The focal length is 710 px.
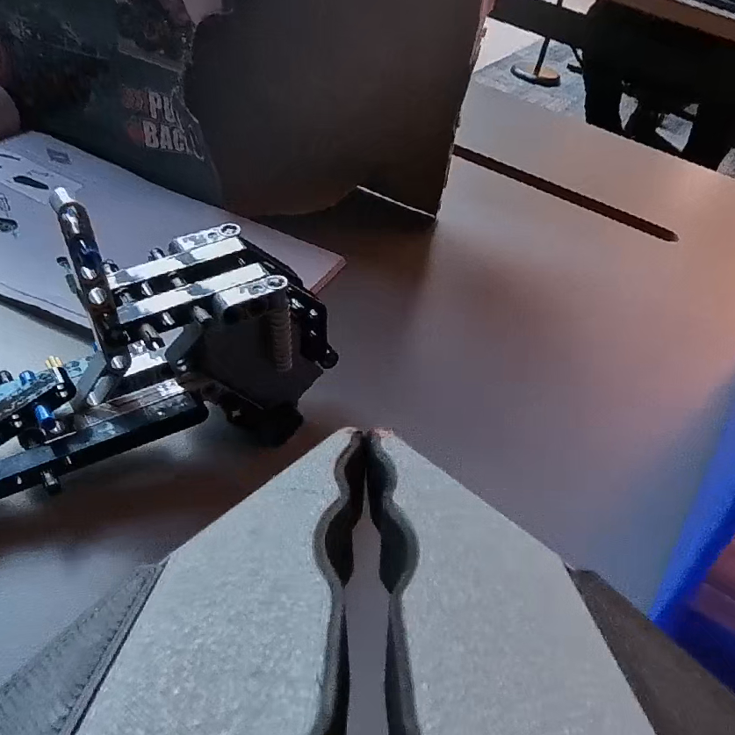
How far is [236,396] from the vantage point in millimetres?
241

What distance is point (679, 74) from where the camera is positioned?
5.245 ft

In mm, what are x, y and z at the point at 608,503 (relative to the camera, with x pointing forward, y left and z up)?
(264, -92, -54)

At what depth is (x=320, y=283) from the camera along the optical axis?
35.1 cm

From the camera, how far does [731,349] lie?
38.0 centimetres

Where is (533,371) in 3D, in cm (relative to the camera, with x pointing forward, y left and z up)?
(32.6, -7.6, -0.5)

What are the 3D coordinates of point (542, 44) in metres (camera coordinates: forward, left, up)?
(4.134, -0.925, 1.629)

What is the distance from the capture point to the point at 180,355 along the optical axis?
0.761 ft

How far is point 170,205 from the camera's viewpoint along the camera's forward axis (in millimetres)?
382

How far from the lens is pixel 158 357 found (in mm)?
241

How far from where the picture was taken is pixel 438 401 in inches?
11.61

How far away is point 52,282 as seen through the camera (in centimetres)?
30.8
